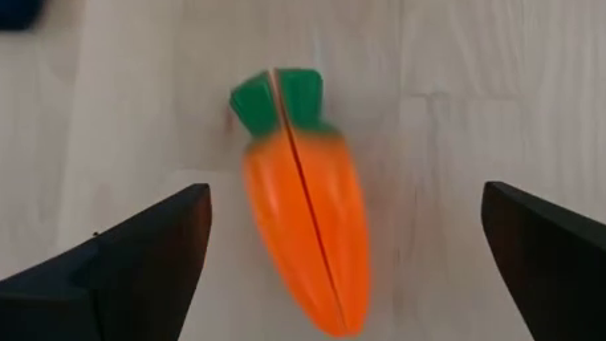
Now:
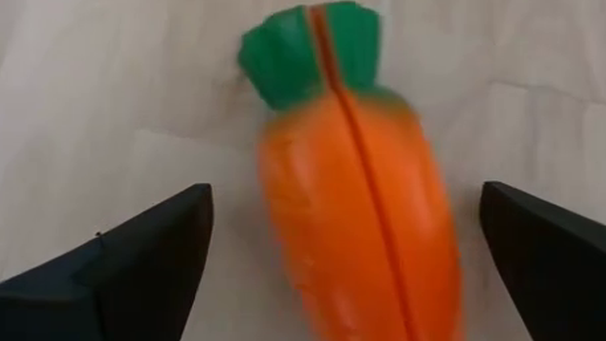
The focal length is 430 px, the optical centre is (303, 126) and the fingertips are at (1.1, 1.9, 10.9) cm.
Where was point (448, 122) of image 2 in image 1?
[374, 129]
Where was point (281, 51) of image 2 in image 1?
[254, 104]
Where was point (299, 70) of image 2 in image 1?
[266, 116]
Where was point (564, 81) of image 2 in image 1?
[450, 86]
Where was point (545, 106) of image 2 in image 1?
[440, 107]
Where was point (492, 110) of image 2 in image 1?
[403, 116]
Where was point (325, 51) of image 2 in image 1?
[280, 102]
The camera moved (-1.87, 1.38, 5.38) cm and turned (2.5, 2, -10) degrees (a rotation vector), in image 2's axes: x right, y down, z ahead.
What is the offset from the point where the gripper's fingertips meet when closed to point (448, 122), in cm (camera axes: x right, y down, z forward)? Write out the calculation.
Match in image 1: (374, 129)
Lens distortion: small
With the camera's turn undone = (374, 129) rotated by (-2.5, -2, 10) degrees = (356, 159)
Disparity in x = 356 - 448 = -92 px
Pixels from centre = 356 - 303 = 53 px
Depth = (focal length * move right - pixels from centre * move ahead) / disparity = (430 * (-1.87) - 53 * 5.38) / (-92) = (-804.1 - 285.14) / (-92) = -1089.24 / (-92) = 11.8 cm
Right of the camera = (x - centre x) * depth / focal length = (448 - 303) * 11.8 / 430 = 4.0 cm
Down from the camera = (y - centre y) * depth / focal length = (122 - 126) * 11.8 / 430 = -0.1 cm
Offset = (right, down, depth) - fingertips = (4.0, -0.1, 11.8) - (1.1, 1.9, 10.9) = (2.9, -2.0, 0.9) cm
Between the fingers? no
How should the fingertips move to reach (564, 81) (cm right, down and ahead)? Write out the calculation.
Match in image 1: (450, 86)
Lens distortion: small
With the camera's turn undone = (450, 86) rotated by (-2.5, -2, 10) degrees = (436, 130)
Disparity in x = 436 - 564 = -128 px
Pixels from centre = 436 - 303 = 133 px
Depth = (focal length * move right - pixels from centre * move ahead) / disparity = (430 * (-1.87) - 133 * 5.38) / (-128) = (-804.1 - 715.54) / (-128) = -1519.64 / (-128) = 11.9 cm
Right of the camera = (x - centre x) * depth / focal length = (564 - 303) * 11.9 / 430 = 7.2 cm
Down from the camera = (y - centre y) * depth / focal length = (81 - 126) * 11.9 / 430 = -1.2 cm
Offset = (right, down, depth) - fingertips = (7.2, -1.2, 11.9) - (1.1, 1.9, 10.9) = (6.1, -3.1, 1.0) cm
Between the fingers? no
